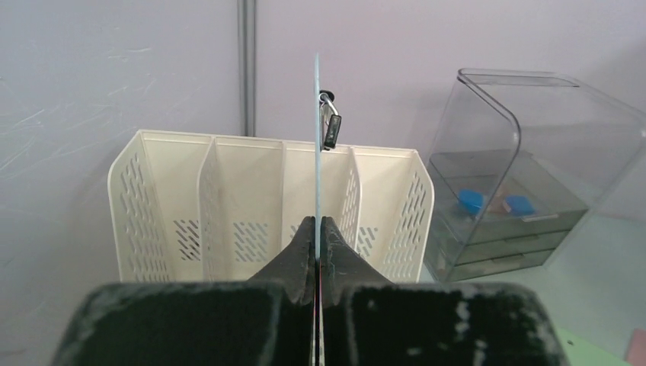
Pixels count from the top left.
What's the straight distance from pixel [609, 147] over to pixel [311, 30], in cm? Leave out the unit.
54.9
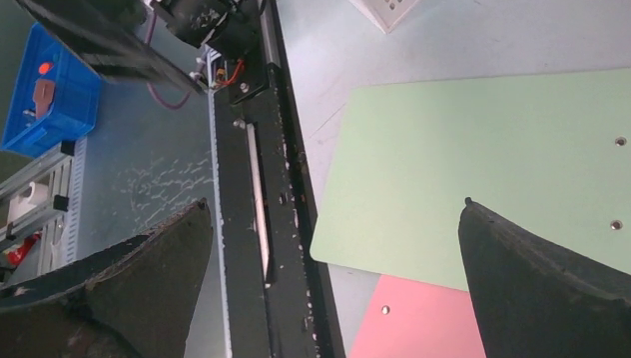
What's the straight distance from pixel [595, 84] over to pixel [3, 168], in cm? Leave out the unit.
190.9
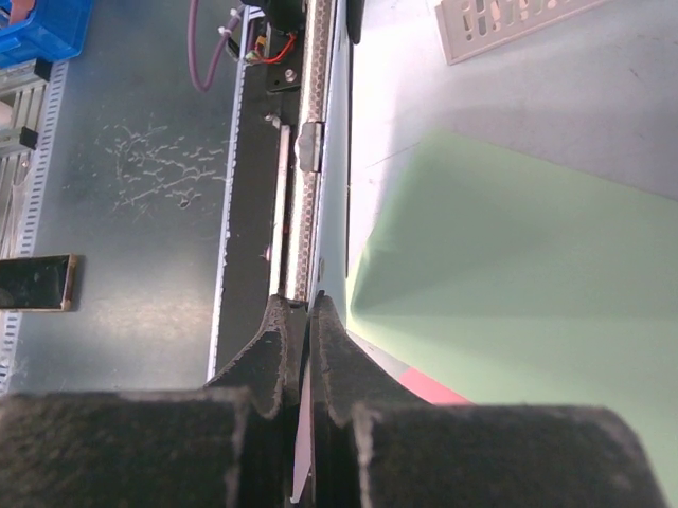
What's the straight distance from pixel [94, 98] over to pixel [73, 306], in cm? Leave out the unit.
31.3
